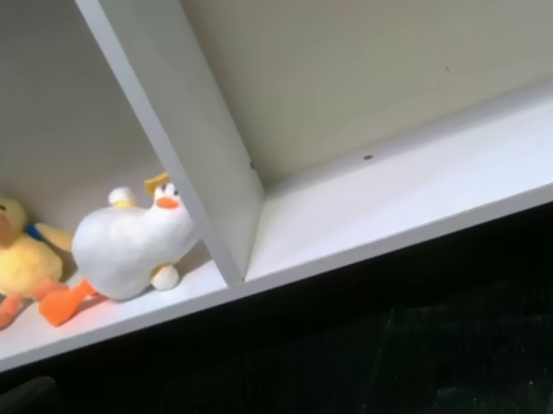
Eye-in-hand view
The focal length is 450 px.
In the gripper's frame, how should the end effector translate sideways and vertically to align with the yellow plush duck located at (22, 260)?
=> 260 mm to the left, 145 mm down
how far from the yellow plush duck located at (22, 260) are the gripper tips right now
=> approx. 430 mm
